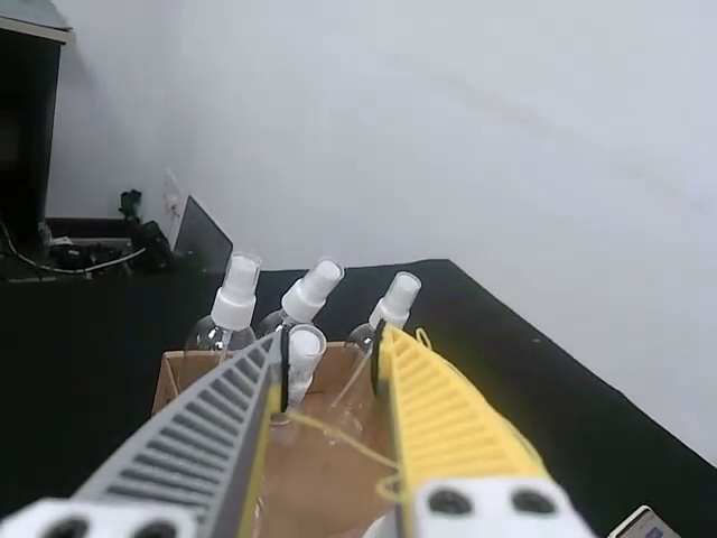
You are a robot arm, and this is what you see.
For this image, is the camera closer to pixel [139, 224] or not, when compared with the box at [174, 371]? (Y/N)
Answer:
N.
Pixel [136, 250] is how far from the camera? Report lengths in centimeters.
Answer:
Looks like 164.7 centimeters.
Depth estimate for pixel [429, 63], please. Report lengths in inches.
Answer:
I'd estimate 29.9 inches.
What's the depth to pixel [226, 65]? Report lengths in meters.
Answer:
Depth: 1.236 meters.
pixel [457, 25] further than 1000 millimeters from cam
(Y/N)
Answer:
N.
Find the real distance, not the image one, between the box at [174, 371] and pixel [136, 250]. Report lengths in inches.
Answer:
It's about 56.7 inches.
